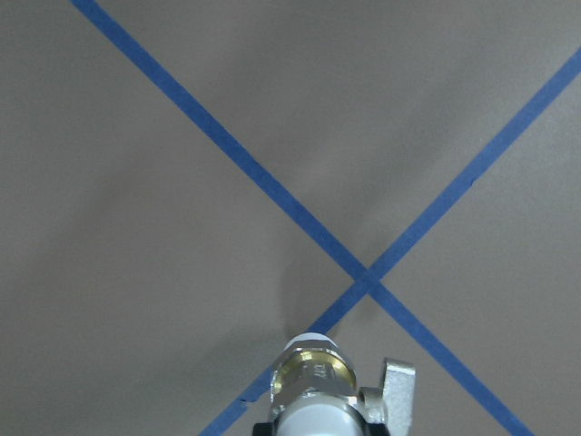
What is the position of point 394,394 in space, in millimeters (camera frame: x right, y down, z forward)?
(45, 76, 184)

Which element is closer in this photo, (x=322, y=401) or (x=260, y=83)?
(x=322, y=401)

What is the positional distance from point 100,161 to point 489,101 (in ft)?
0.74

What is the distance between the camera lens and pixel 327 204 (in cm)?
24.4

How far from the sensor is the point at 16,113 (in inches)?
9.49

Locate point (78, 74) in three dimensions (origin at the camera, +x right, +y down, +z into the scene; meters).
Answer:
(-0.121, -0.083, 0.239)

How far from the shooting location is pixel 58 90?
240 millimetres

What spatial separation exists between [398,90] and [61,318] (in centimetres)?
23.8

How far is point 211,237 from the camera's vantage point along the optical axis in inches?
9.71

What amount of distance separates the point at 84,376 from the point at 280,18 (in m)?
0.24

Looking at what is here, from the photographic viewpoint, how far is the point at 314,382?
0.17 m

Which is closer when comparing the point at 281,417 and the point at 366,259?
the point at 281,417

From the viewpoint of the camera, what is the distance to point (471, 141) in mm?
240

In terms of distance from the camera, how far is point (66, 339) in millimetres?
252

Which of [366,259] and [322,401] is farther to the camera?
[366,259]

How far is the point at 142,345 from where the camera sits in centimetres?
25.2

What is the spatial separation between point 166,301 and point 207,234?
4.7 centimetres

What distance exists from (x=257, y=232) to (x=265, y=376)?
8.7 cm

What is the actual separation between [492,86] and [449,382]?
175 mm

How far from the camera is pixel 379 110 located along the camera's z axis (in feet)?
0.78

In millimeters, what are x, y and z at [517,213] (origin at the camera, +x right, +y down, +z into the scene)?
(132, -4, 244)
